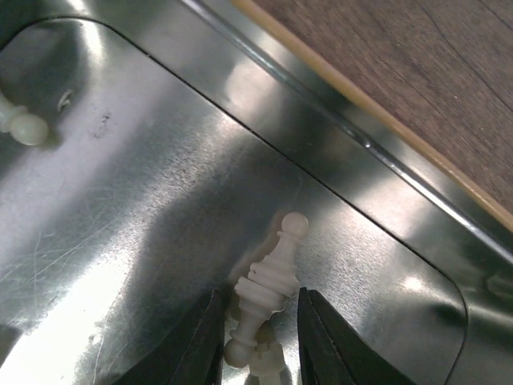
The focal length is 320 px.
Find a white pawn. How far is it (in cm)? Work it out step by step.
Location: (271, 281)
Endpoints: (224, 349), (308, 226)
Size in the image = sqrt((308 - 224)^2 + (349 - 226)^2) = 149 px
Physical size: about 4.6 cm
Depth = focal length * physical size / size in the image = 320 * 4.6 / 149 = 9.9 cm
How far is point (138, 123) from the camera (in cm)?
9.8
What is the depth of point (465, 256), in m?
0.089
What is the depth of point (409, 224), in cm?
9.6
